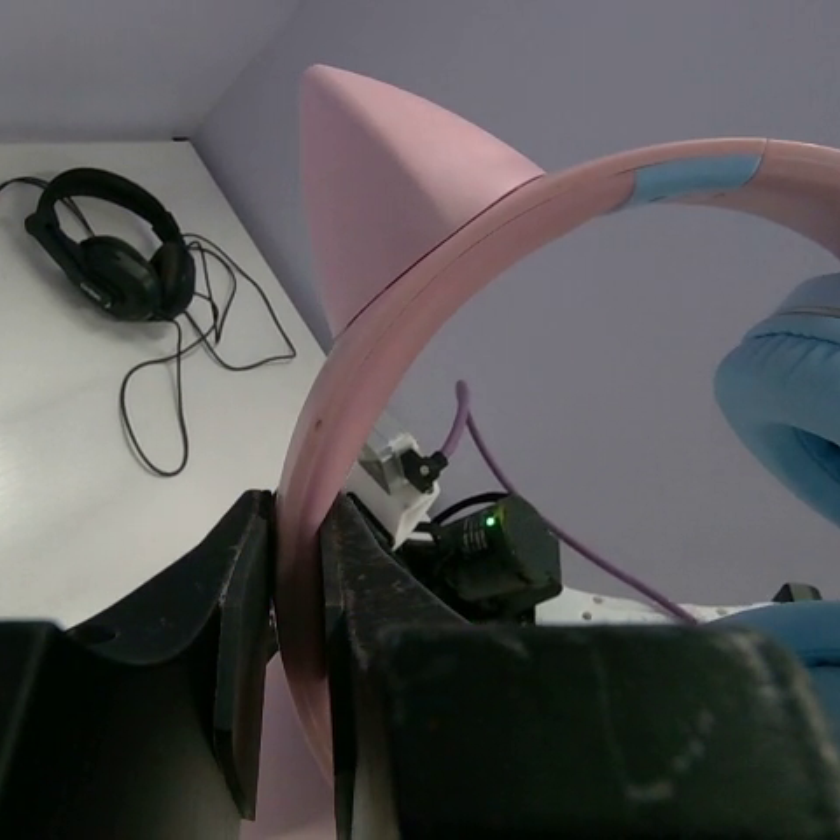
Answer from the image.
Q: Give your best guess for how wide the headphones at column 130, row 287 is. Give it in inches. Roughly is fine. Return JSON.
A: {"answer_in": 7}
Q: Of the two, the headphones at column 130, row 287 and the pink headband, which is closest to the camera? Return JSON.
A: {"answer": "pink headband"}
